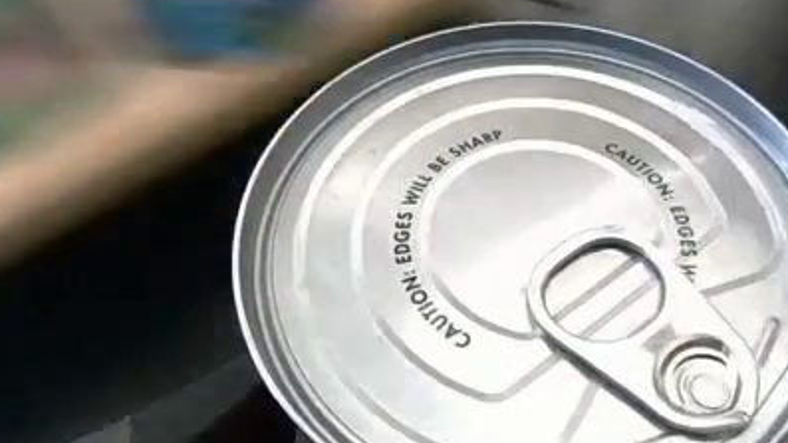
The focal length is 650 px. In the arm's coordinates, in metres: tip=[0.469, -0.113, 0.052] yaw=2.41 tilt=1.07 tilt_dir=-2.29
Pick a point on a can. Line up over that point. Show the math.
Can: at (550, 279)
Where the gripper would land: (533, 366)
Gap right in the picture ≈ 0.001 m
Gap up in the picture ≈ -0.004 m
Picture right, in the arm's axes = (cos(yaw), sin(yaw)) = (cos(2.41), sin(2.41)) = (-0.744, 0.668)
Picture up, in the arm's axes = (-sin(yaw), cos(yaw)) = (-0.668, -0.744)
Move = gap right × picture right + gap up × picture up = 0.001 × (-0.744, 0.668) + (-0.004) × (-0.668, -0.744) = (0.002, 0.004) m
Target = tip + move = (0.469, -0.113) + (0.002, 0.004) = (0.471, -0.109) m
Distance to move = √(0.002² + 0.004²) = 0.004 m
Already lined up (within 0.02 m)? 0.004 < 0.02, so yes
